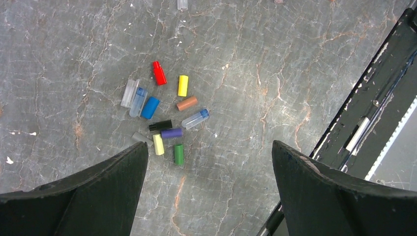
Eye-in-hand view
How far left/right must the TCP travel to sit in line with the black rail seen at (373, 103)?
Approximately 30.0 centimeters right.
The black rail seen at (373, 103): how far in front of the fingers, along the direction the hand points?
About 18.4 centimeters.
